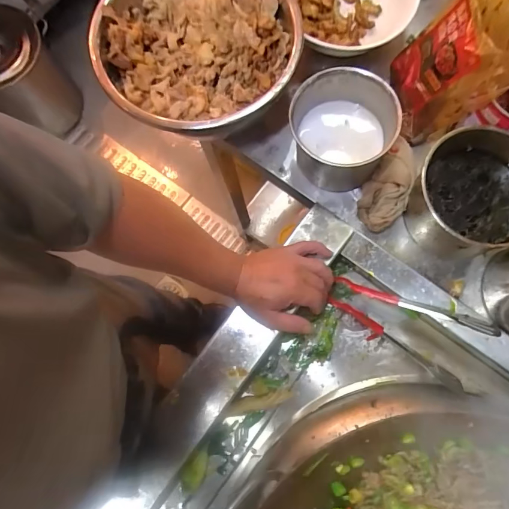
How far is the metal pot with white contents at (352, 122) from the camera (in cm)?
53.6
